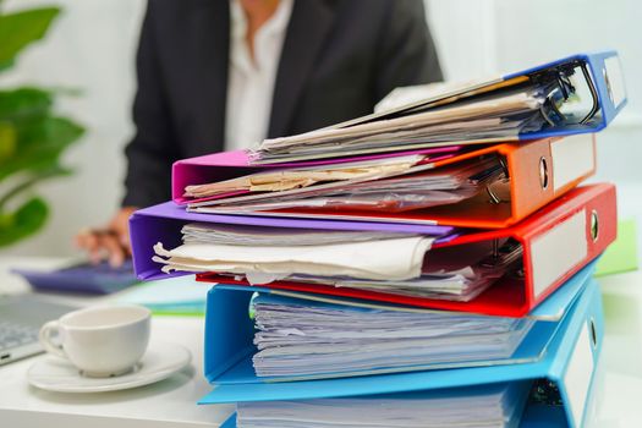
What is the distance between the white saucer near (140, 377) and the blue binder near (241, 332), measured point to point? Tell me briefly. Close to 11.4cm.
the red binder near (538, 242) further from lens than the white coffee cup
Answer yes or no. No.
How far are the red binder near (538, 242) and the white coffee cup near (100, 339) from each other? Tell me briefly. roughly 41.7cm
